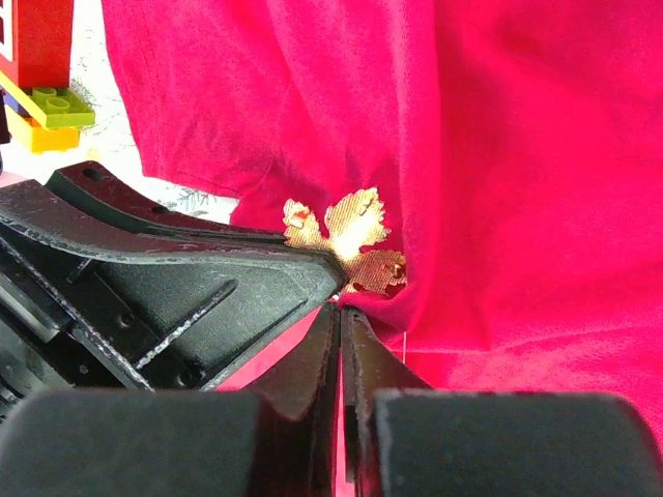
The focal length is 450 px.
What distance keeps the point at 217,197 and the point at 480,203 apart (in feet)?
0.492

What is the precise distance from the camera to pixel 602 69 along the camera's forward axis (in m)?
0.134

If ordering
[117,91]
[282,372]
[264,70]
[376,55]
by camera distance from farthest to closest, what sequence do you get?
1. [117,91]
2. [264,70]
3. [376,55]
4. [282,372]

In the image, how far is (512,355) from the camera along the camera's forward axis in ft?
0.600

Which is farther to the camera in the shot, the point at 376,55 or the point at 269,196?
the point at 269,196

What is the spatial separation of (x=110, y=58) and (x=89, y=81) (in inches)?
1.43

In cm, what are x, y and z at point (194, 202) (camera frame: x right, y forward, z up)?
(-8.1, 26.8, 2.7)

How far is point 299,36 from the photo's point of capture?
0.186 metres

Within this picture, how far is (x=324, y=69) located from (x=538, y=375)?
15.3cm

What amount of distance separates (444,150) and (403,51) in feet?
0.123

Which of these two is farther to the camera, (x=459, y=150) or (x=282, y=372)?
(x=459, y=150)

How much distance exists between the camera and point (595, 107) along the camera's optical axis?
138mm

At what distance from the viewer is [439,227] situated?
0.559 ft

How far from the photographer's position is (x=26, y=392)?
17.9cm

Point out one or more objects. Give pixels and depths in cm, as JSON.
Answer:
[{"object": "shirt", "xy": [564, 207], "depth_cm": 14.9}, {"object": "brooch", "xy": [346, 231], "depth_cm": 15.0}]

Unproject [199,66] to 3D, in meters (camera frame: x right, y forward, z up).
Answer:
(-0.068, 0.233, 0.094)

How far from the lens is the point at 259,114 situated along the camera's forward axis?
21.8 centimetres

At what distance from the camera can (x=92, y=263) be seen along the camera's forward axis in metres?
0.158
